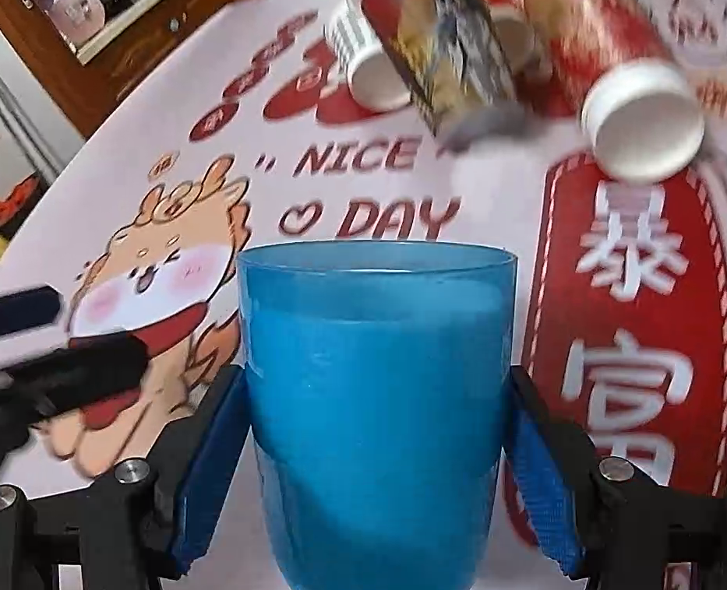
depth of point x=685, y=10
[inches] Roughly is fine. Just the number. 11
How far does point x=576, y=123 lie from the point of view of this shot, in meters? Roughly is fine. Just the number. 0.26
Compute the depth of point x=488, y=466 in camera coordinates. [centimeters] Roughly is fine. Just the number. 11
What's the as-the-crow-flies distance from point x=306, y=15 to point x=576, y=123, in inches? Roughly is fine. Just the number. 17
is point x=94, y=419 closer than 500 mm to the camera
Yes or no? yes
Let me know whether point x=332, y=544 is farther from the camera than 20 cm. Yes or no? no
